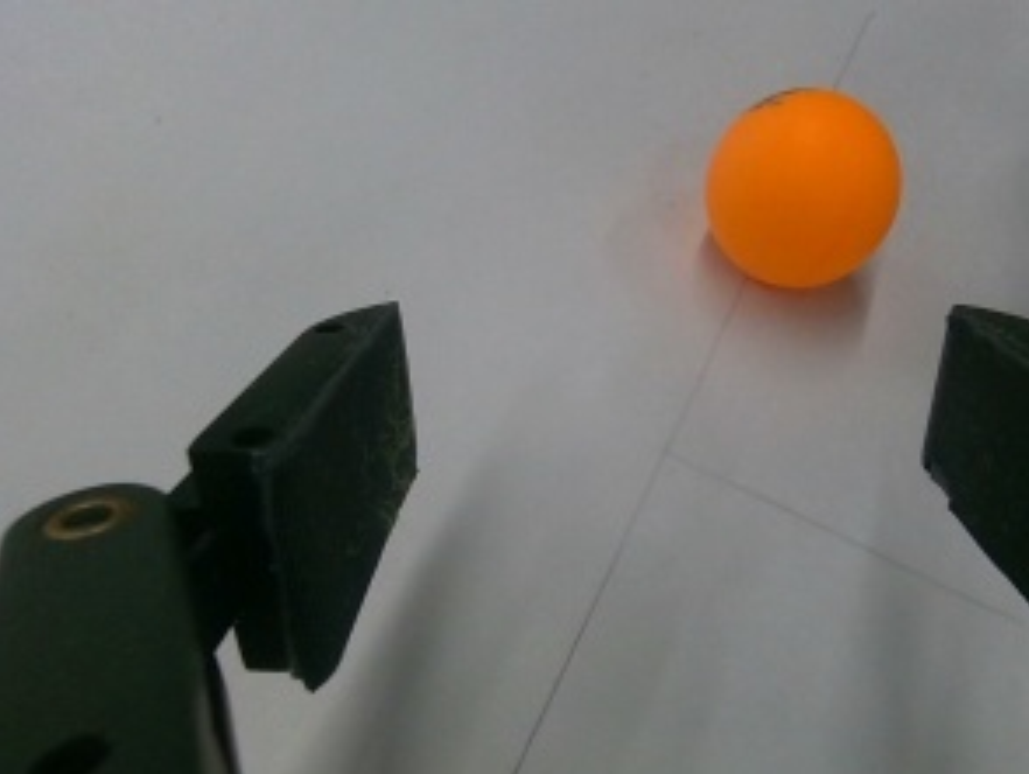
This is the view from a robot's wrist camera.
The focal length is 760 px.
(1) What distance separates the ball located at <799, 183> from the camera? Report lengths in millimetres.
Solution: The depth is 145 millimetres.
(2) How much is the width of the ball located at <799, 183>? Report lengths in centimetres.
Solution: 3.9 centimetres or so.
